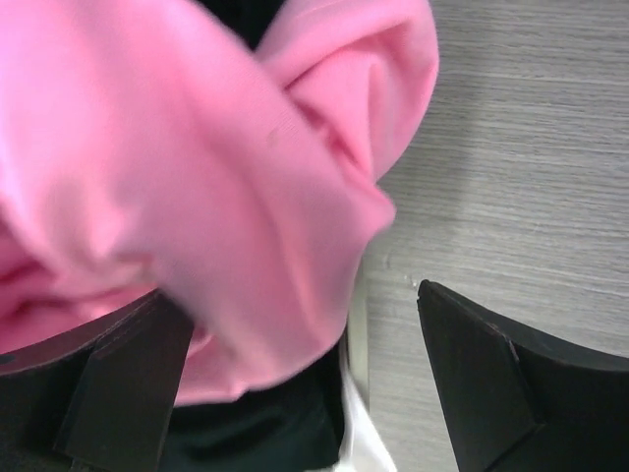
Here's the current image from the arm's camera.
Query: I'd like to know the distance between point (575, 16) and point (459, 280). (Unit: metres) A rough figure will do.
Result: 0.14 metres
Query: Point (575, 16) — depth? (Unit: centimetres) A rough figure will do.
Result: 17 centimetres
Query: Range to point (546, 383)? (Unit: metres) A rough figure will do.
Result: 0.07 metres
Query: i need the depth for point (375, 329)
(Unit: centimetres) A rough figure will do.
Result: 24 centimetres
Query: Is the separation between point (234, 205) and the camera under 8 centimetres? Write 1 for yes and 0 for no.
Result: 0
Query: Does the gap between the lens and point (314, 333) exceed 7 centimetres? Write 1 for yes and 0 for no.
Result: 1
